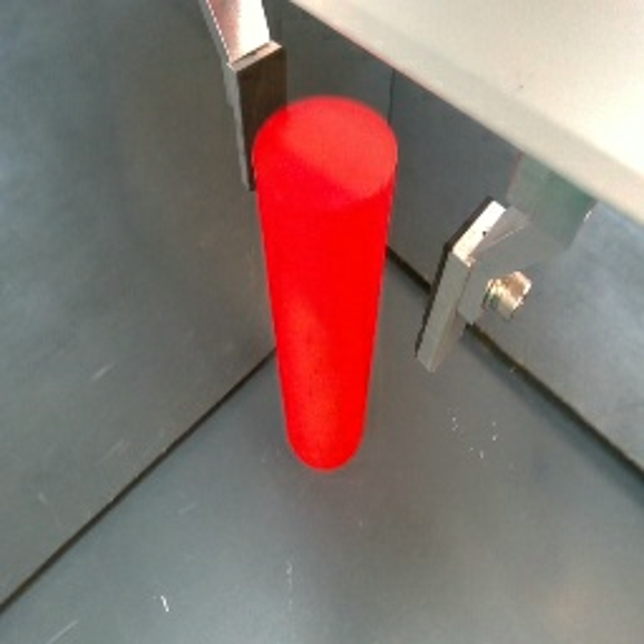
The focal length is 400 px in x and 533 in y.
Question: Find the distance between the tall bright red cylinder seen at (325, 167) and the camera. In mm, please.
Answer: About 130 millimetres.

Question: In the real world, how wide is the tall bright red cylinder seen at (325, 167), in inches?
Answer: About 1.7 inches.

